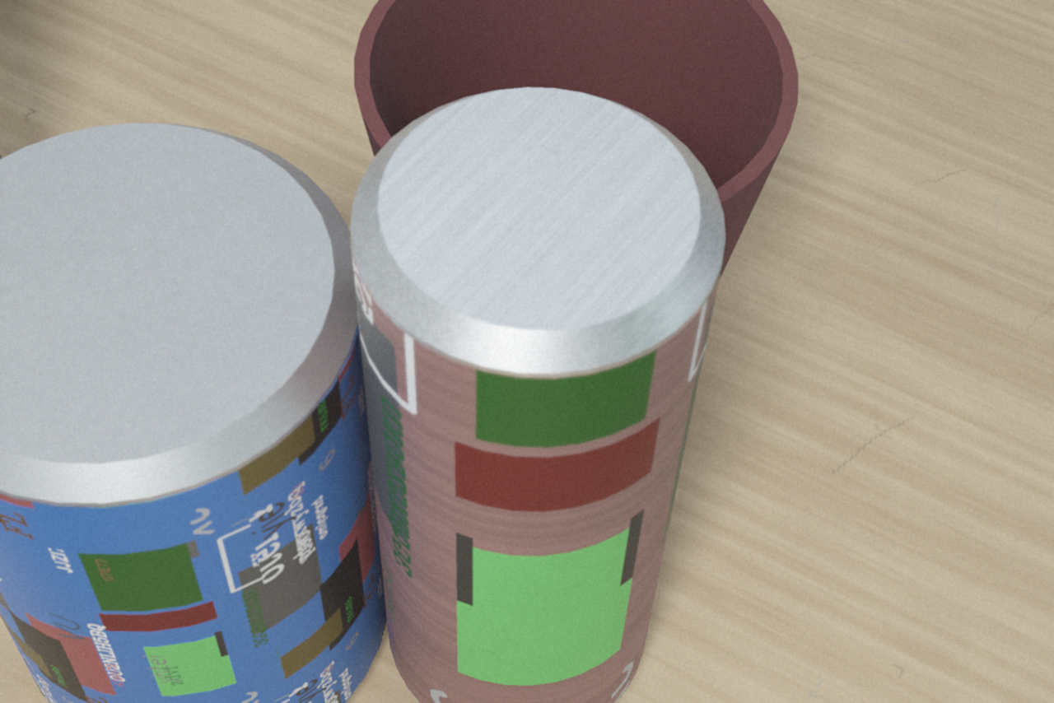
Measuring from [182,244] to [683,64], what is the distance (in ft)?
0.45

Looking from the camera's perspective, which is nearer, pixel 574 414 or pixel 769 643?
pixel 574 414

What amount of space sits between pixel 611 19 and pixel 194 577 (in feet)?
0.53

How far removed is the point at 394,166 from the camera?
0.734 ft

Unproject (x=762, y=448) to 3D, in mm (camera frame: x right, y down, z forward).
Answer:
(53, 22, 357)

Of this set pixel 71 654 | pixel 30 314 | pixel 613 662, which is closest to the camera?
pixel 30 314

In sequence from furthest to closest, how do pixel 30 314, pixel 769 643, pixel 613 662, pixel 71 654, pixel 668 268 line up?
pixel 769 643 → pixel 613 662 → pixel 71 654 → pixel 30 314 → pixel 668 268

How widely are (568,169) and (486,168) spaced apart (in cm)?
1.2

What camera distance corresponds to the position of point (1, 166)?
0.25 meters

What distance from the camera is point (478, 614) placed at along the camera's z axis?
26.7 cm

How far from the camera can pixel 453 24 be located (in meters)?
0.34

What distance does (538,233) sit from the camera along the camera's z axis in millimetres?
217

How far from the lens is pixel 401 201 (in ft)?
0.72

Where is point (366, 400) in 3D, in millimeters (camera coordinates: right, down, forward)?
(-25, 8, 248)

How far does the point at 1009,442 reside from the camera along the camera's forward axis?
0.36 m

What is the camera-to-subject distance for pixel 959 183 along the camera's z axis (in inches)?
16.00

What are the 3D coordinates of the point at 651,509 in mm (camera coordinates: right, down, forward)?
(20, 25, 254)

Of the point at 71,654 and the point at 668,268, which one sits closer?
the point at 668,268

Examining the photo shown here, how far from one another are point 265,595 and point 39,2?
24.2 centimetres

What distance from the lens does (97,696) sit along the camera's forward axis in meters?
0.28

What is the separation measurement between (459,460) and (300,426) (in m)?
0.02

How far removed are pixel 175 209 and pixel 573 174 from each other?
0.07 meters

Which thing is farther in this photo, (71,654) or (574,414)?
(71,654)
